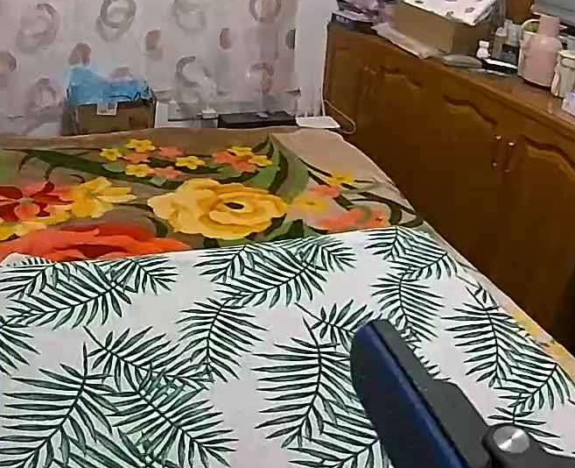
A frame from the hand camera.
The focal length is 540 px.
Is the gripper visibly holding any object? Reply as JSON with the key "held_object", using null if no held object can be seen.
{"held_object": null}
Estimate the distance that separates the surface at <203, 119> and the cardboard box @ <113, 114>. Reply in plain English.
The surface at <203, 119> and the cardboard box @ <113, 114> are 0.38 m apart.
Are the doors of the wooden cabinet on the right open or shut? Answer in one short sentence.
The cabinet doors are shut.
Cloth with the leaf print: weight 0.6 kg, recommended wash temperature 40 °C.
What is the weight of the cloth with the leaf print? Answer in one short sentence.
The cloth with the leaf print weighs 0.6 kg.
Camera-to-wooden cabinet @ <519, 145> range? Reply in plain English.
The range from the camera to the wooden cabinet @ <519, 145> is 1.41 m.
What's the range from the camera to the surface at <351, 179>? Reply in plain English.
Along the camera's viewing axis, the surface at <351, 179> is 1.32 m out.
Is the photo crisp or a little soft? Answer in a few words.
A little soft and blurry.
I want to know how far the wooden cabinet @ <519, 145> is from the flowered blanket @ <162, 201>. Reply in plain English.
The flowered blanket @ <162, 201> lies at a distance from the wooden cabinet @ <519, 145> of about 0.99 m.
